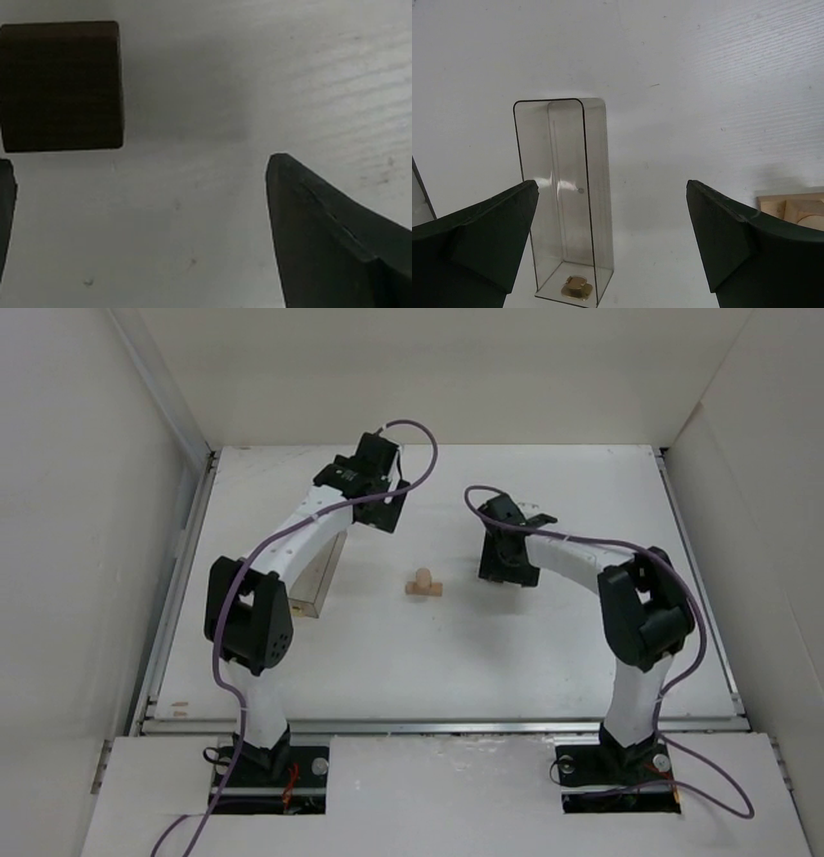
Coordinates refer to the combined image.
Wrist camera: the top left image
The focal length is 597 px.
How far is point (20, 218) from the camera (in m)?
0.172
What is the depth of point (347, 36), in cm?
15.3
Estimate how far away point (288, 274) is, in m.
0.125
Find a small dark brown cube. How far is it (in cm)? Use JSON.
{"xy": [57, 87], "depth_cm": 14.1}
